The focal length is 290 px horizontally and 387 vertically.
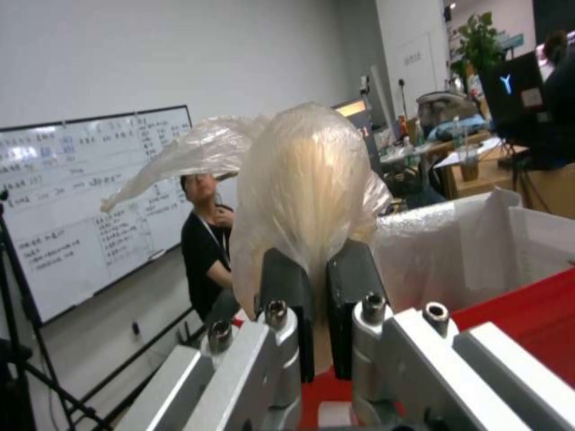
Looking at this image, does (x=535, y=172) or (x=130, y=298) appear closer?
(x=535, y=172)

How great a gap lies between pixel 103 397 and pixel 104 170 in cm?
126.8

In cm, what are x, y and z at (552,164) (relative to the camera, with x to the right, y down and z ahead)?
(92.7, -14.3, 100.8)

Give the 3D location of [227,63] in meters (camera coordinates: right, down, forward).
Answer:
(-0.657, -1.272, 3.172)

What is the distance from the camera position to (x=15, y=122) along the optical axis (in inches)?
70.43

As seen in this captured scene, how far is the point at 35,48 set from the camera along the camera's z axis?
75.08 inches

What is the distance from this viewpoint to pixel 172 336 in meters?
2.616

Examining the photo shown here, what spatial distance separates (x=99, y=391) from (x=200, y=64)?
2.317 meters

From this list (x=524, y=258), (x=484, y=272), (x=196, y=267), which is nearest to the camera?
(x=524, y=258)

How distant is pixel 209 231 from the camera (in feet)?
5.905

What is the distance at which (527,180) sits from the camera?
104.6cm

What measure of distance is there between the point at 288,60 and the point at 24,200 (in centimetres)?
322.9

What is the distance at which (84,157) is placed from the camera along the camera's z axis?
6.530 ft

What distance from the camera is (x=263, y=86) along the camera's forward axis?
11.824 feet

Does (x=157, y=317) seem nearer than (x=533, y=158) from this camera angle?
No

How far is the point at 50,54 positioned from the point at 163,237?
3.980 feet

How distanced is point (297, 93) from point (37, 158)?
10.176ft

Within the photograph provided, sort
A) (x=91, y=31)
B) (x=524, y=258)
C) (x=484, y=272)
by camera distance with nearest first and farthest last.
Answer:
1. (x=524, y=258)
2. (x=484, y=272)
3. (x=91, y=31)

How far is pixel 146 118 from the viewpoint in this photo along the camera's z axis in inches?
93.04

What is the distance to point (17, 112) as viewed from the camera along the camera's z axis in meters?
1.802

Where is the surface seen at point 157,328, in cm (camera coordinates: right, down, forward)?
(-112.8, 72.0, 252.3)

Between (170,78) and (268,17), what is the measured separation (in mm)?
1756
